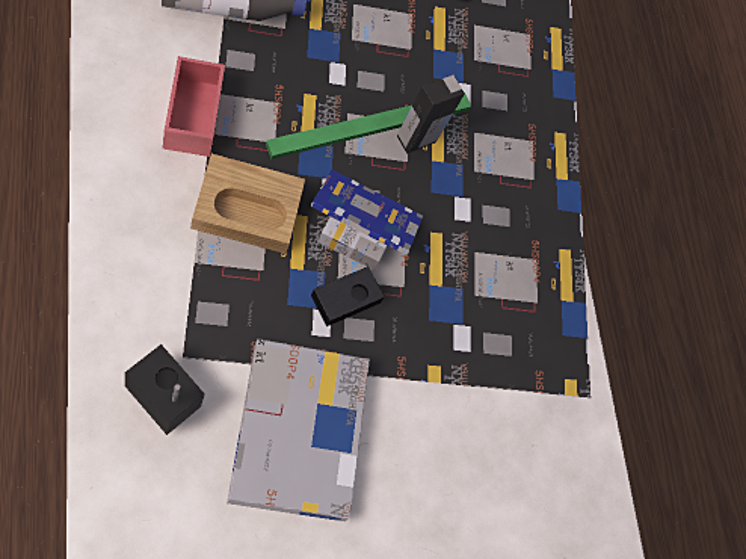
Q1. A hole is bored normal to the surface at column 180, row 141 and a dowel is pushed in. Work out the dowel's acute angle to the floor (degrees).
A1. 1 deg

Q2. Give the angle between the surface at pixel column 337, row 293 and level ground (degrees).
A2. 0 deg

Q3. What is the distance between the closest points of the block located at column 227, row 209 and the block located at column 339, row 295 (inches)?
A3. 2 inches

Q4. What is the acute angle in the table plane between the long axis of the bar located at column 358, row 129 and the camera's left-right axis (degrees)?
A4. 22 deg

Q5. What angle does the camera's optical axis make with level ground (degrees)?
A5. 66 deg

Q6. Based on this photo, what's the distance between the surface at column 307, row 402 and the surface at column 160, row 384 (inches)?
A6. 6 inches

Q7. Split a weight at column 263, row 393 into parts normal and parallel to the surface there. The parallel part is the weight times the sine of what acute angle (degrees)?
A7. 0 deg

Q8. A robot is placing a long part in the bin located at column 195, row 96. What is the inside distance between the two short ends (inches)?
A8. 3 inches

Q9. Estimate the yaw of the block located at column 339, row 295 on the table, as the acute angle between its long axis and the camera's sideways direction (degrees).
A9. 28 deg

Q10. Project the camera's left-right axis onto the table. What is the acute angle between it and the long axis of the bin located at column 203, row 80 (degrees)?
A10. 86 deg

